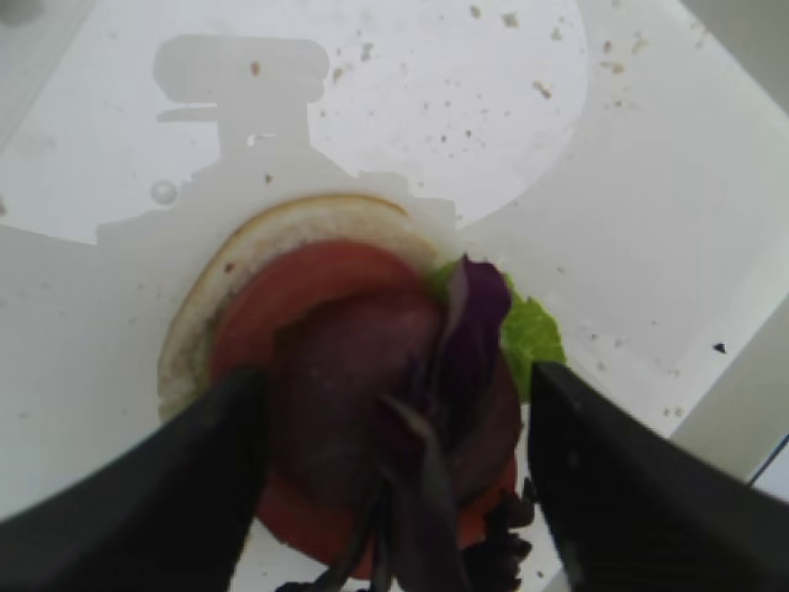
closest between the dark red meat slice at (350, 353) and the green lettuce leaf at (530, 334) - The dark red meat slice
